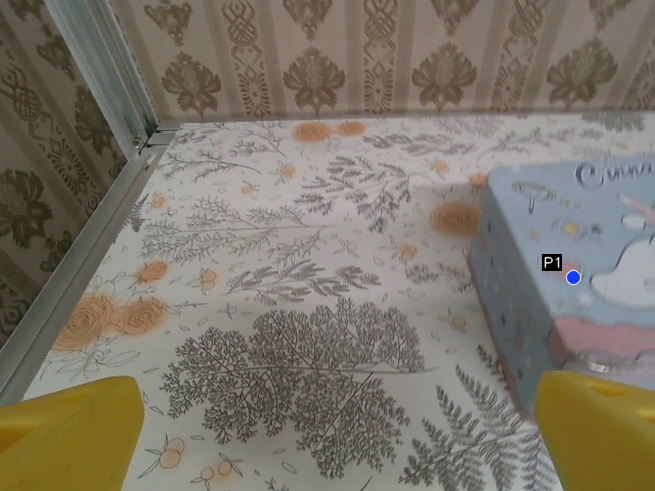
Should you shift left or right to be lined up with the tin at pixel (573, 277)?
right
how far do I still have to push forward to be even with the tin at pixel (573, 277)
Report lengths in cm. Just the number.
8.7
